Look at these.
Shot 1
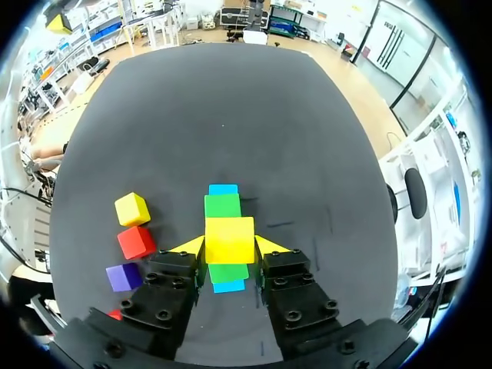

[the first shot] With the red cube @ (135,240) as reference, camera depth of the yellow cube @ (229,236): closer.
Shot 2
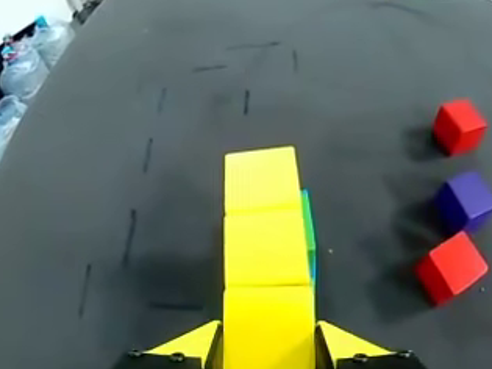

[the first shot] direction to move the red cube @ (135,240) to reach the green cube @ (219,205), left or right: right
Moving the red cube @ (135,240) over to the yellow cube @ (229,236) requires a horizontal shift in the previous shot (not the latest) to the right.
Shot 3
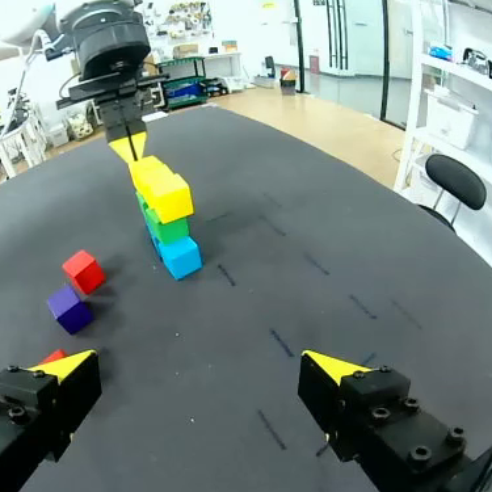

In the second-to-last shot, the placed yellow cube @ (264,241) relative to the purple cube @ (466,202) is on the left.
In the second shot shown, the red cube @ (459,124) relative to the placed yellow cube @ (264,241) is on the right.
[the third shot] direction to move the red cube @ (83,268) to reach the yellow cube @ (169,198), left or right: right
